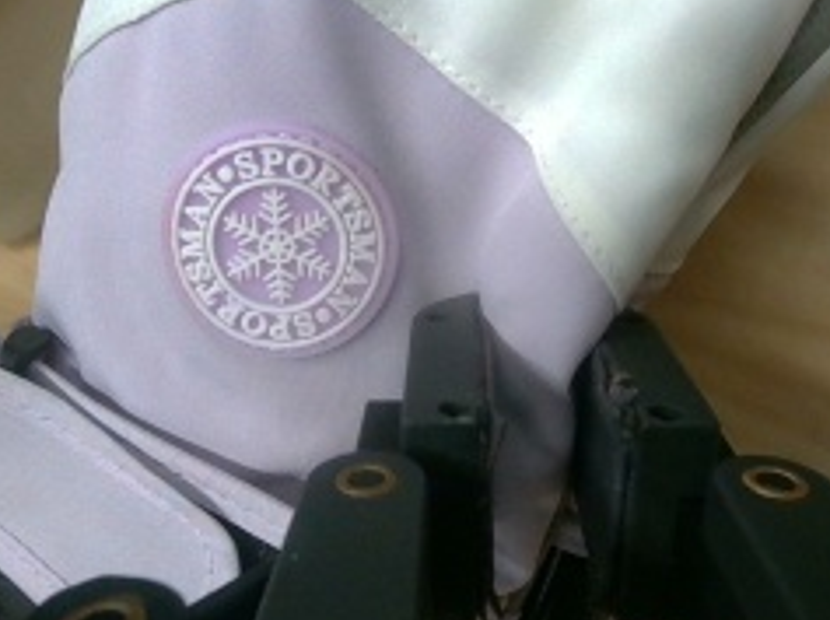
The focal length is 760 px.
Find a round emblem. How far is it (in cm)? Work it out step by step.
Pixel: (278, 232)
Edge pixels: (173, 241), (393, 241)
Size in the image = 393 - 173 = 220 px
True size ~ 2.9 cm
Depth = focal length * true size / size in the image = 760 * 2.9 / 220 = 10.0 cm
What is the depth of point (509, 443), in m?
0.096
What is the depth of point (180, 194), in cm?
9.8
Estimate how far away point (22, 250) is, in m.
0.319
